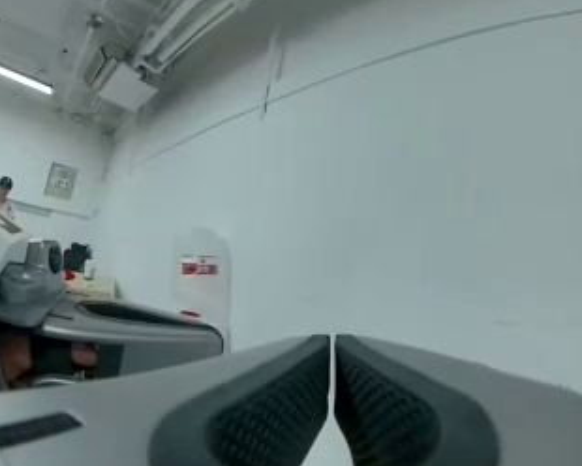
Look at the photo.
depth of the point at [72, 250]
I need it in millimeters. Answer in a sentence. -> The point at [72, 250] sits 4165 millimeters from the camera.
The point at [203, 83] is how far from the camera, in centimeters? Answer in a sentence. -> The depth of the point at [203, 83] is 247 centimeters.
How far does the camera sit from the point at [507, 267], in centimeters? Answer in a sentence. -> In camera coordinates, the point at [507, 267] has a depth of 72 centimeters.
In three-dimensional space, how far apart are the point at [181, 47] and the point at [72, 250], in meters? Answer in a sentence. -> The distance from the point at [181, 47] to the point at [72, 250] is 3.85 meters.
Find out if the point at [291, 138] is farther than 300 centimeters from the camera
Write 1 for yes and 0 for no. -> 0
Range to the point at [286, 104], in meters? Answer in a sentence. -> The point at [286, 104] appears at a camera distance of 1.57 meters.
